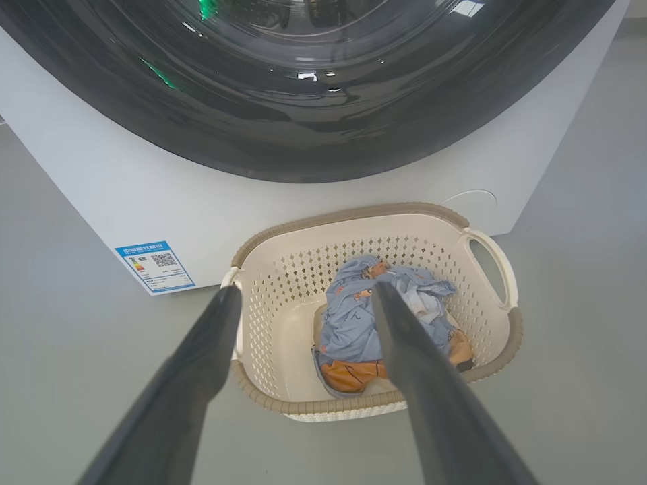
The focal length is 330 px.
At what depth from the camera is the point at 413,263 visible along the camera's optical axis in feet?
1.566

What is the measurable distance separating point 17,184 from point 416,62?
0.934 metres

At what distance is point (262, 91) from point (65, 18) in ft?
0.455

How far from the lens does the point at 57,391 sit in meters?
0.428

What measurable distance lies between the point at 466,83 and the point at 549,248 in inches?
14.64

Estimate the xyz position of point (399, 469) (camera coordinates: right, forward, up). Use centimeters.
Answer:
(8.0, 35.7, -24.2)

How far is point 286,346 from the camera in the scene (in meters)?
0.449

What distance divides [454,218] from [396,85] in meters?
0.180

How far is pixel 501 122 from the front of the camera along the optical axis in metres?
0.364

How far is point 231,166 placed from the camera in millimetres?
306

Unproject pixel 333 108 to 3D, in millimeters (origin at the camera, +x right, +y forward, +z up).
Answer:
(8, 286, 115)

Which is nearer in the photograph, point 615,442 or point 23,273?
point 615,442

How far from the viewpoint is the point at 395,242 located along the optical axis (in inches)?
17.86

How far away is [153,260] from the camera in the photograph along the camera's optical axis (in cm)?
43.2

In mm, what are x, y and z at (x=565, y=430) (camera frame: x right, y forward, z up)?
(266, 370, -208)

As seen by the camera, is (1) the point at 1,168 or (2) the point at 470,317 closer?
(2) the point at 470,317

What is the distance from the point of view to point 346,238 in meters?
0.441

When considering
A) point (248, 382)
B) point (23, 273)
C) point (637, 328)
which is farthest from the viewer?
point (23, 273)

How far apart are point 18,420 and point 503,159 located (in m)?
0.694

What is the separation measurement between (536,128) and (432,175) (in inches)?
4.89

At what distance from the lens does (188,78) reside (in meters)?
0.250

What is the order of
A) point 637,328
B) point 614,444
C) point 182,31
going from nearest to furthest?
1. point 182,31
2. point 614,444
3. point 637,328

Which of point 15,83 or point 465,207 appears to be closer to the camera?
point 15,83
